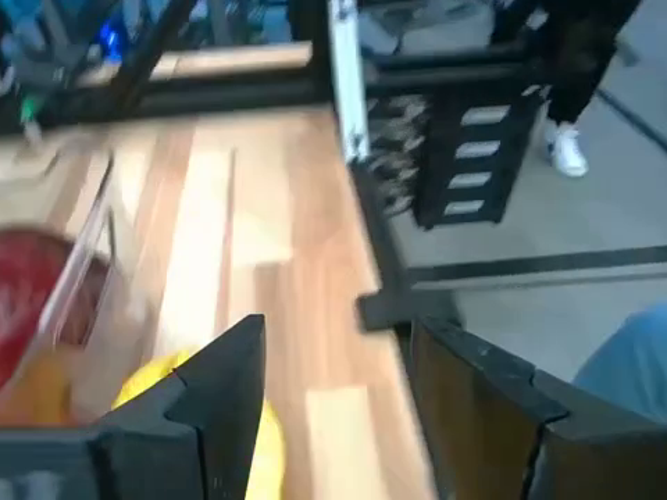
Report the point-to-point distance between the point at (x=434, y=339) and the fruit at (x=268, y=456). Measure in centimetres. 10.6
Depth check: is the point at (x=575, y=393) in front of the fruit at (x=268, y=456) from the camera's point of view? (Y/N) Y
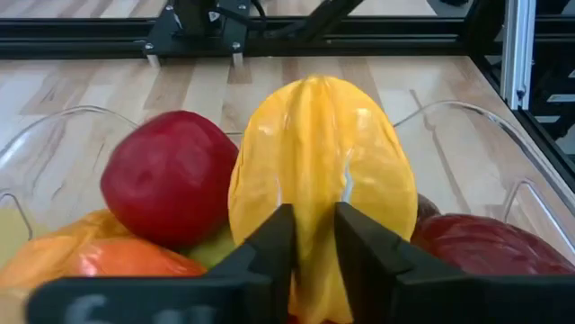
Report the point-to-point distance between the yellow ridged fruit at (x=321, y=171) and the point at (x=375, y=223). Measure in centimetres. 2.4
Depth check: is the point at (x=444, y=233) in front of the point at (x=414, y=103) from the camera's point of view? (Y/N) Y
